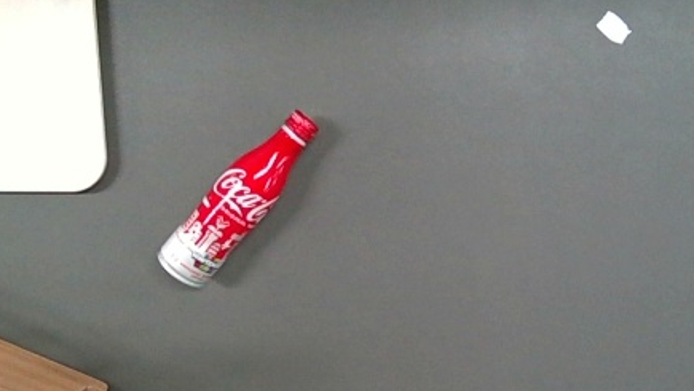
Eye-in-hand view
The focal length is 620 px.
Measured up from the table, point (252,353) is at 0 mm.
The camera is 589 mm above the table.
